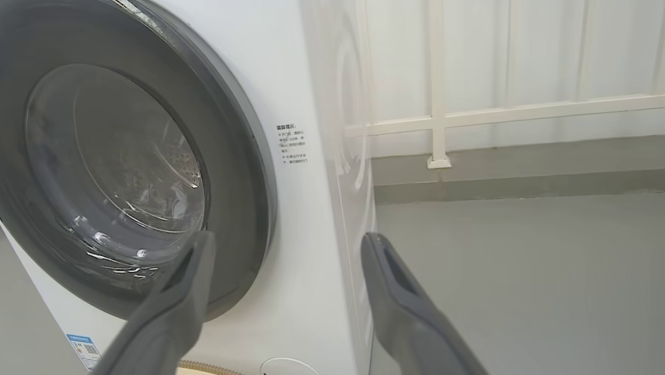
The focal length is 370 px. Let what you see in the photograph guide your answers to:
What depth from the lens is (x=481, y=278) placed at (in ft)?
2.945

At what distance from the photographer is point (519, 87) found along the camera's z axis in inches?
50.27

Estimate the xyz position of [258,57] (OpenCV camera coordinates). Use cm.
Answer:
(-7.7, -13.3, 38.4)

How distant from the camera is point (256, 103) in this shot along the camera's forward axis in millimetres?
404

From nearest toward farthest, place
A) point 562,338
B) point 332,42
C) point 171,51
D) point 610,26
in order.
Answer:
point 171,51 < point 332,42 < point 562,338 < point 610,26

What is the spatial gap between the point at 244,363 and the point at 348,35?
1.825 ft

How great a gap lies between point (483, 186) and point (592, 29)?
52.7cm

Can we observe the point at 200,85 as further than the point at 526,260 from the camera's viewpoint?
No

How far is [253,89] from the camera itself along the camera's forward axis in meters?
0.398

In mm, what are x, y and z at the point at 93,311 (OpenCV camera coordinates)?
(-436, 226, 608)

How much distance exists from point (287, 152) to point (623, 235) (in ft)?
3.123

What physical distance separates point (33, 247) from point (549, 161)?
4.524ft

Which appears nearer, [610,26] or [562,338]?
[562,338]

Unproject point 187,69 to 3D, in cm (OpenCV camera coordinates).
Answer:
(-14.3, -11.6, 35.6)

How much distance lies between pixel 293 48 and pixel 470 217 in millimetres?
922

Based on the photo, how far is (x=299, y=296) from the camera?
506 millimetres

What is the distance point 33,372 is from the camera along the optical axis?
29.10 inches

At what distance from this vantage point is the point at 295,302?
1.681 ft

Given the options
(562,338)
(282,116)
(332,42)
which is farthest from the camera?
(562,338)

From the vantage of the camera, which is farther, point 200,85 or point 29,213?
point 29,213

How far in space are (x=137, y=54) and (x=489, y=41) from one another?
1142 mm

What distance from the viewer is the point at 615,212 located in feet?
3.547

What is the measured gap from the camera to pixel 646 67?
1.192 meters
